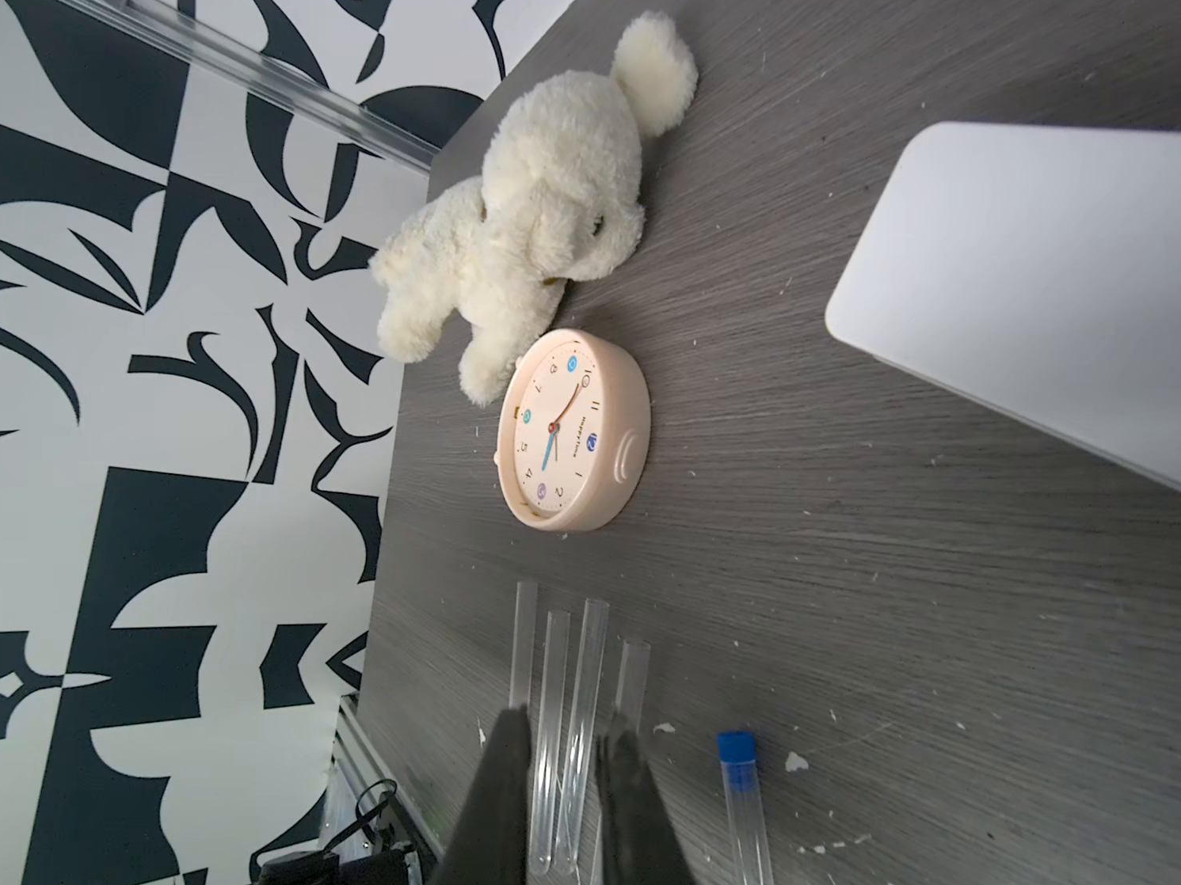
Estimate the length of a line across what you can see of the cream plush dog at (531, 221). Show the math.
True size ~ 27.7 cm
Edge pixels: (404, 361), (689, 50)
Apparent size = sqrt((689 - 404)**2 + (361 - 50)**2) = 422 px
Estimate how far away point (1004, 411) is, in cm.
14.5
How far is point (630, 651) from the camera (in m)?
0.310
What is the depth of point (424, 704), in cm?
51.6
